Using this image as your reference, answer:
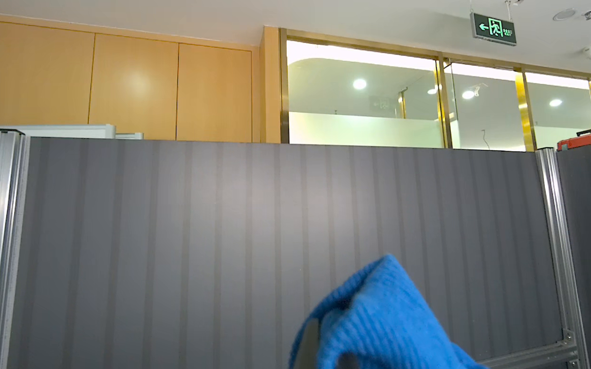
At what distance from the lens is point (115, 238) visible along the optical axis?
56.1 cm

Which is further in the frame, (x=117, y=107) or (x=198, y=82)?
(x=198, y=82)

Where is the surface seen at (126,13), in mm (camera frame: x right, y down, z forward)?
(-887, -857, 1706)

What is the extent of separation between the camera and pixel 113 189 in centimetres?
56.2

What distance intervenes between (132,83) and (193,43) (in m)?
0.400

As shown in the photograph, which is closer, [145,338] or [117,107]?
[145,338]

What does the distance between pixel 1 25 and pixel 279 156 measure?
1.861 m

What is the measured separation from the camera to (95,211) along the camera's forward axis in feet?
1.822

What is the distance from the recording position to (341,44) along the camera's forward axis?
6.524ft

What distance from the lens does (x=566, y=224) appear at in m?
0.761

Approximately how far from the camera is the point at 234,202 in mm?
608

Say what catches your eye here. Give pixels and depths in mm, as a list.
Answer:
- green exit sign [494,28]: 1716 mm

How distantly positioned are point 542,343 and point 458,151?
49.0cm

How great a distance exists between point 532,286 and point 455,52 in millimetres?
1858

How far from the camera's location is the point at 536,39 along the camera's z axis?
79.29 inches

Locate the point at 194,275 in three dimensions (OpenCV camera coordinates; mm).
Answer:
(-171, 145, 589)

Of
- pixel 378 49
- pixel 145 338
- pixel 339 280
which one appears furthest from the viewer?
pixel 378 49

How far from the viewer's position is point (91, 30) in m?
1.745
